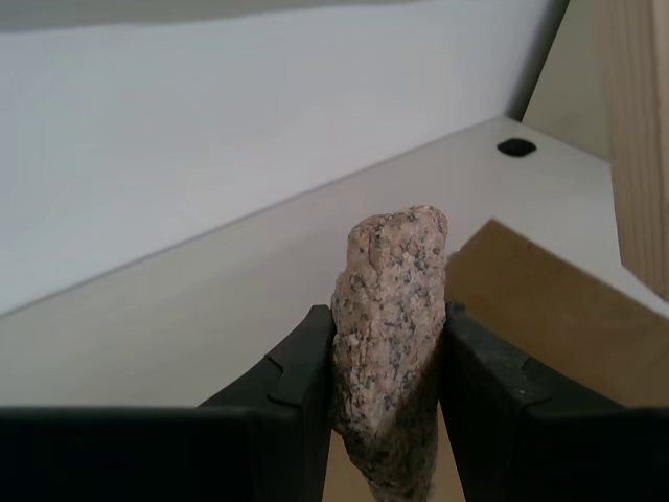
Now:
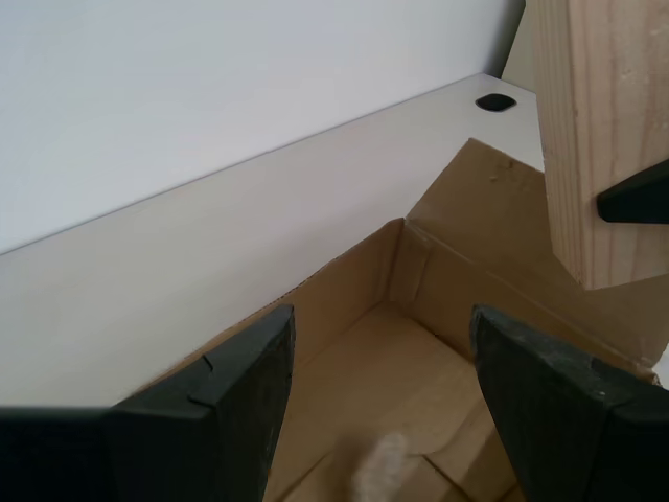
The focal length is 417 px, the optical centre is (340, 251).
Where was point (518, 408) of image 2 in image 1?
on the gripper
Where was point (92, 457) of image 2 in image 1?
on the gripper
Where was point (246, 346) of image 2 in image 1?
on the gripper
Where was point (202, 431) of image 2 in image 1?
on the gripper
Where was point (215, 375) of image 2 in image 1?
on the gripper
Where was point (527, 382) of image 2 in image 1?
on the gripper
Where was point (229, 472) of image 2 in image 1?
on the gripper
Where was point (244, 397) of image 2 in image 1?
on the gripper
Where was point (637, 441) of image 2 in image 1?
on the gripper
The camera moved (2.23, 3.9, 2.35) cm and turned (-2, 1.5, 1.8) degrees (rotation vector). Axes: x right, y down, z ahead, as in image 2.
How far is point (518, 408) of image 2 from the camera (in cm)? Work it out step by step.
Match in image 1: it moves with the camera, so can't triangulate
Depth by eye ~ 8.2 cm
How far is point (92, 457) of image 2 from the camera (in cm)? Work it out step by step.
Match in image 1: it moves with the camera, so can't triangulate
Depth by eye ~ 3.7 cm
